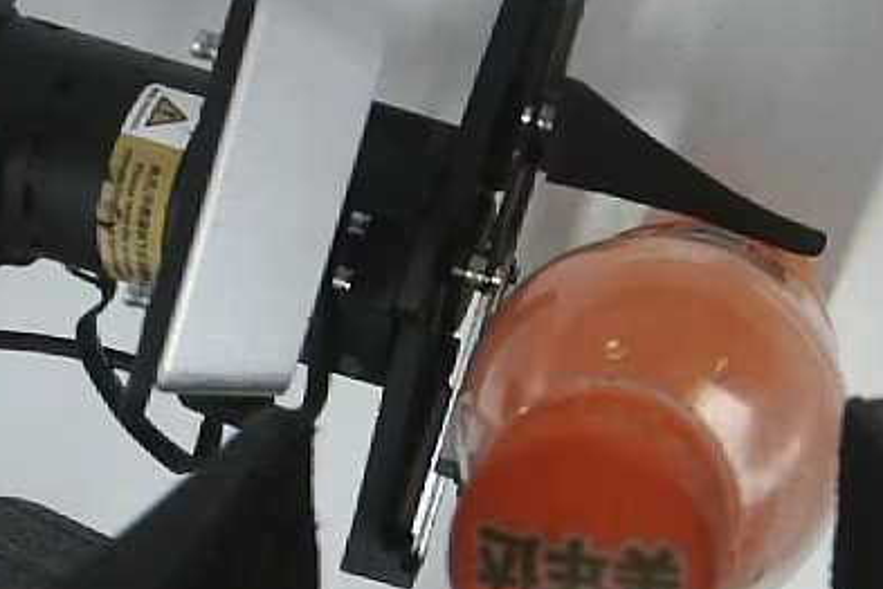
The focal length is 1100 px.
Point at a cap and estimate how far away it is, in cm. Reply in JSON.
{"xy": [587, 536], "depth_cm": 11.0}
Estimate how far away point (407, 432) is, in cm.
26.5
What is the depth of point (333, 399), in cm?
37.9
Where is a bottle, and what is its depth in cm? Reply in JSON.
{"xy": [652, 401], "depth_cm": 12.2}
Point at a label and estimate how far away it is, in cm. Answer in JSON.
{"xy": [151, 142], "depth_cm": 24.4}
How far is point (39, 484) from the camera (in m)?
0.407
